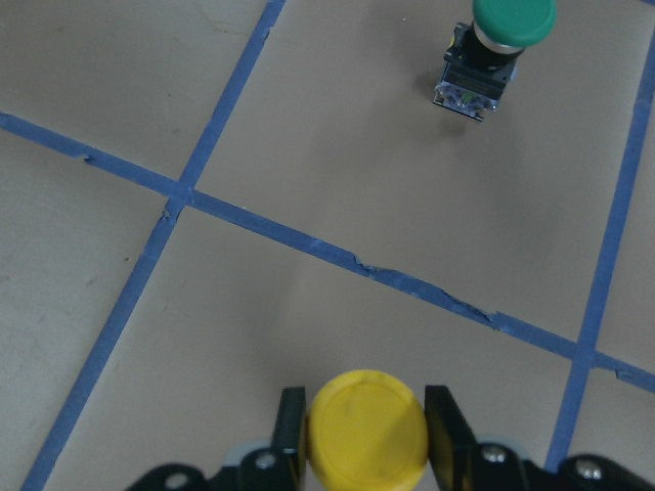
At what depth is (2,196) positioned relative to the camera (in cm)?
26.4

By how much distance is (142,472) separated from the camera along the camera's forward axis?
0.235m

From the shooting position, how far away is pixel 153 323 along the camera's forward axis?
251 millimetres

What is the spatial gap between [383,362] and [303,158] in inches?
4.79

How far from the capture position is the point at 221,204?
0.266 metres

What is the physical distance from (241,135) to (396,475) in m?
0.200

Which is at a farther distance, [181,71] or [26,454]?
[181,71]

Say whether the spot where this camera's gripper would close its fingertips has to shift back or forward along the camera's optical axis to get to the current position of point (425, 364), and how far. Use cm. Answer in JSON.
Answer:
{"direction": "forward", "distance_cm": 8.9}

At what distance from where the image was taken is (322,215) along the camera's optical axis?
10.45 inches

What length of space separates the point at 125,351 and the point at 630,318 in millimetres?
270

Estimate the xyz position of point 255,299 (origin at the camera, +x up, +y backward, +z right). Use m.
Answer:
(-0.029, -0.255, -0.040)

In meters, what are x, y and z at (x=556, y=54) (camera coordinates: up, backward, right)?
(0.117, -0.289, 0.138)

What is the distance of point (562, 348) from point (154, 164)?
245mm

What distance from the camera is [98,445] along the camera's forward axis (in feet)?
0.779

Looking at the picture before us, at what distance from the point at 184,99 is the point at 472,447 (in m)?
0.242

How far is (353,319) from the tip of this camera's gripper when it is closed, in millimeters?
95

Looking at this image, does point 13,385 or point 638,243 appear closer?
point 13,385

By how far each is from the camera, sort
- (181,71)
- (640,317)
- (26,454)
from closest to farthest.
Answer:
(26,454) < (640,317) < (181,71)

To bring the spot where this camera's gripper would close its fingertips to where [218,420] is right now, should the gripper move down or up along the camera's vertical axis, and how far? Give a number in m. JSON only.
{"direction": "down", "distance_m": 0.031}

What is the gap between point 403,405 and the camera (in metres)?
0.153

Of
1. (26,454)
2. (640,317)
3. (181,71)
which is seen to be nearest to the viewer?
(26,454)

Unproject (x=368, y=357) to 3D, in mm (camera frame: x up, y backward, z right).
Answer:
(-59, -250, 21)

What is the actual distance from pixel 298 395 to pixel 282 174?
0.149m

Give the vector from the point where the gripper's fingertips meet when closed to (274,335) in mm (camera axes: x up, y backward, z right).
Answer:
(10, -91, -41)

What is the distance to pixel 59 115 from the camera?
275 mm

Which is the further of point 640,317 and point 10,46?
point 10,46

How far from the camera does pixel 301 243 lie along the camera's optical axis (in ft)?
0.859
